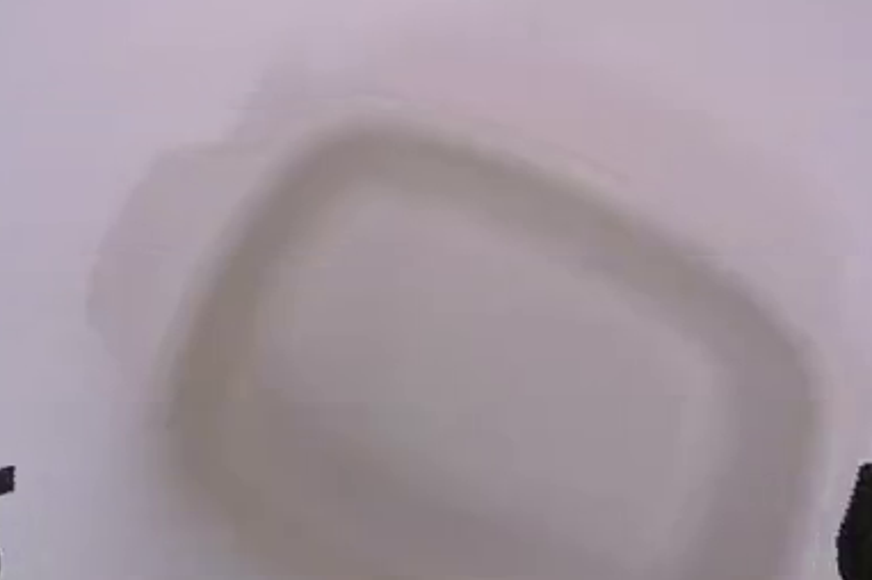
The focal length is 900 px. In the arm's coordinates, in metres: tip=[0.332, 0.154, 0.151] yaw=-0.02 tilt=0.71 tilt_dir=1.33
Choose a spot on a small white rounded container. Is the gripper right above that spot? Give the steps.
Small white rounded container: at (485, 389)
Going straight down, the gripper lands at: (319, 448)
Gap right in the image ~ 0.053 m
Gap up in the image ~ 0.018 m
Image right, in the arm's axes = (cos(yaw), sin(yaw)) = (cos(-0.02), sin(-0.02)) = (1.000, -0.020)
Image up, in the arm's axes = (-sin(yaw), cos(yaw)) = (0.020, 1.000)
Move = gap right * image right + gap up * image up = 0.053 * (1.000, -0.020) + 0.018 * (0.020, 1.000) = (0.053, 0.017) m
Target = tip + move = (0.332, 0.154) + (0.053, 0.017) = (0.385, 0.171) m
Length of the move = sqrt(0.053**2 + 0.017**2) = 0.056 m
Lined up (within 0.02 m)? 0.056 >= 0.02, so no
